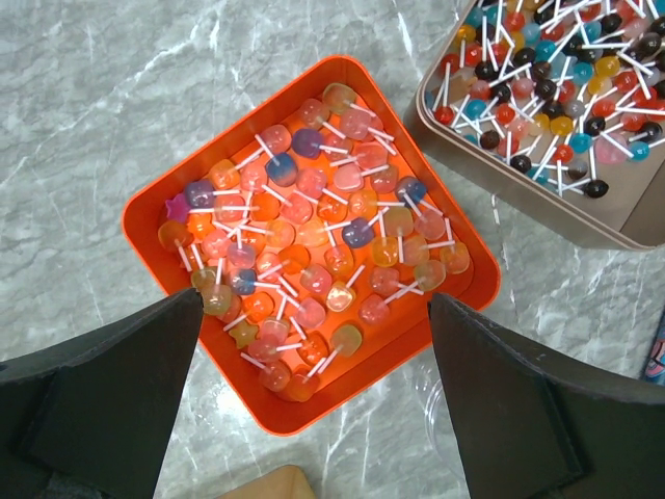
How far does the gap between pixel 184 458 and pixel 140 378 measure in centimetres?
26.2

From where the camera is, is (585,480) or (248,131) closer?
(585,480)

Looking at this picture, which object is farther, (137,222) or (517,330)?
(517,330)

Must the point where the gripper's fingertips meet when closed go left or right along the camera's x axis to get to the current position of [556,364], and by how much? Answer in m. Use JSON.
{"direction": "right", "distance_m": 0.053}

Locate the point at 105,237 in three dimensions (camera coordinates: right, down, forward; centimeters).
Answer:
(-17.5, -1.1, 31.3)

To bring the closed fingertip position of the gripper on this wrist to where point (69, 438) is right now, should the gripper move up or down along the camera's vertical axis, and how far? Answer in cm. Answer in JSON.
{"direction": "down", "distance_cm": 1.7}

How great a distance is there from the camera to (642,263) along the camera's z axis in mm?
305

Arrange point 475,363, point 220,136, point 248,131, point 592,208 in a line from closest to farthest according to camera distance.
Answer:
1. point 475,363
2. point 220,136
3. point 248,131
4. point 592,208

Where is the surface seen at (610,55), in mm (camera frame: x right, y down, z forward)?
(200, -141, 289)

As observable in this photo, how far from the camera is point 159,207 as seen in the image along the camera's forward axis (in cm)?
29.7

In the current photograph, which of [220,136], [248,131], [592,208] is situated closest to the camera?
[220,136]

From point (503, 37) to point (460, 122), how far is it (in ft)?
0.214

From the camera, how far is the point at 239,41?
0.997ft

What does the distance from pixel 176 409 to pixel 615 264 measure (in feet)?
1.055

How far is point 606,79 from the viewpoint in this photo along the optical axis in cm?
29.2

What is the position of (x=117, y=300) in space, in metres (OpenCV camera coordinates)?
(-0.166, 0.038, 0.314)

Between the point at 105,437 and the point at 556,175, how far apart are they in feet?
1.036

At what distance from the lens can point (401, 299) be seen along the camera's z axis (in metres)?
0.305

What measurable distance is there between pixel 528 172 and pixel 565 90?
0.063 metres

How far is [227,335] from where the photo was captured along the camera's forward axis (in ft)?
1.000

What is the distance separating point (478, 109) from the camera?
293mm

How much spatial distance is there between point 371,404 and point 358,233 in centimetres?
13.3

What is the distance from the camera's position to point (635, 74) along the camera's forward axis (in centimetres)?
29.0

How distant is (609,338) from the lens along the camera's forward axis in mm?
307

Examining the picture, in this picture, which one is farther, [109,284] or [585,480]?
[109,284]

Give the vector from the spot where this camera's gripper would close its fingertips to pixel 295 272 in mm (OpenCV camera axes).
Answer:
(-20, -2, 154)

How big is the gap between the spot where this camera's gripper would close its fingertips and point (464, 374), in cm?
5.9
